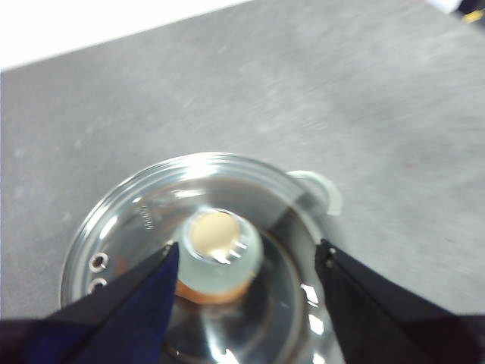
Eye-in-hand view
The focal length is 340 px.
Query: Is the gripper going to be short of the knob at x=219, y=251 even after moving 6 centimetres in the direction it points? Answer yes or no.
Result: Yes
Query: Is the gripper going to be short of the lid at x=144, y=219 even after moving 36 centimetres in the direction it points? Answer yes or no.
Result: No
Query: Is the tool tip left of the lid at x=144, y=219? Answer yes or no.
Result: No
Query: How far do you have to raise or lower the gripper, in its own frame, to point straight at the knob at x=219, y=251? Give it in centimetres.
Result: down 5.8
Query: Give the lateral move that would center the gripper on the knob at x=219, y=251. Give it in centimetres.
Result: left 2.0
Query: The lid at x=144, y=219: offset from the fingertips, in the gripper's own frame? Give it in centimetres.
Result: left 10.2, down 8.1 and forward 18.9
